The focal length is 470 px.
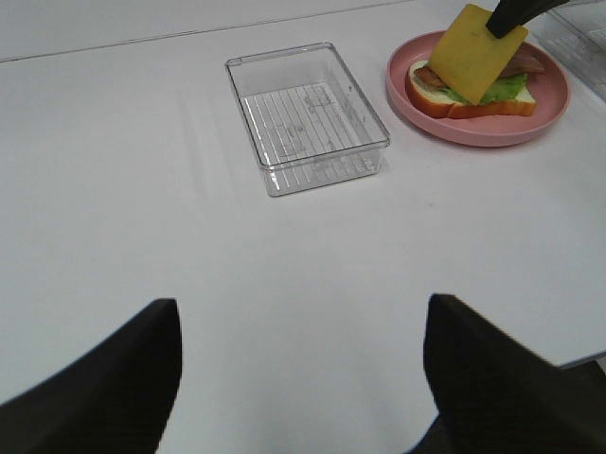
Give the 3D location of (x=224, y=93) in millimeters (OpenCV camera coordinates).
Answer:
(-96, -142, 586)

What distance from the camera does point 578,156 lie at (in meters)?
0.508

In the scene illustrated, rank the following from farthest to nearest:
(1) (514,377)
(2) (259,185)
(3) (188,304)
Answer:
(2) (259,185) > (3) (188,304) > (1) (514,377)

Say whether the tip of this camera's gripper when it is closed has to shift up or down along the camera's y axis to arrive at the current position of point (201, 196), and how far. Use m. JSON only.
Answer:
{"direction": "up", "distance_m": 0.042}

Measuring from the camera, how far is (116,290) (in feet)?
1.325

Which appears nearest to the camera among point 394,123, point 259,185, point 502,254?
point 502,254

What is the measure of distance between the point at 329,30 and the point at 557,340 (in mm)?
500

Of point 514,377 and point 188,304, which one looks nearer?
point 514,377

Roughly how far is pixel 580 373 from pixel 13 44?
773 millimetres

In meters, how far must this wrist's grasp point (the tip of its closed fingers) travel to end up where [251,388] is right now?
0.254

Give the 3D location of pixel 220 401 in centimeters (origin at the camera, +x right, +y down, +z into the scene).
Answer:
(-5.9, 14.3, 34.4)

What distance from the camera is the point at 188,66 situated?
62.3cm

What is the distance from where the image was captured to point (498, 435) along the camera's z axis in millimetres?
83

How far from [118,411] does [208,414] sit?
0.921 ft

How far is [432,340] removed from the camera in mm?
114

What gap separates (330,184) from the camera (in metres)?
0.483

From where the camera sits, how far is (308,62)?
57.5 centimetres

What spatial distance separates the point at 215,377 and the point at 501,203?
31.4 centimetres

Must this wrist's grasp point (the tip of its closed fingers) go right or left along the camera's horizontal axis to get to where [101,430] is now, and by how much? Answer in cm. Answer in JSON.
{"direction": "left", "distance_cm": 3.2}

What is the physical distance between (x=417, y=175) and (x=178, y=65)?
1.151ft

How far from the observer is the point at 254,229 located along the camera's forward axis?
17.58 inches

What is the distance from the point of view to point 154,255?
428 mm

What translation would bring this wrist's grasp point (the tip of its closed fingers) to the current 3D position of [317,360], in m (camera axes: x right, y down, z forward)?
(0.013, 0.088, 0.242)

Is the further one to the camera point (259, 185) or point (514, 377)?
point (259, 185)

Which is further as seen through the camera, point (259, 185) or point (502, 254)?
point (259, 185)

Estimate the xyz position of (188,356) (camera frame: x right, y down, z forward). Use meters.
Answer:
(-0.088, 0.117, 0.366)

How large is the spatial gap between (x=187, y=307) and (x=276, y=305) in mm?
74
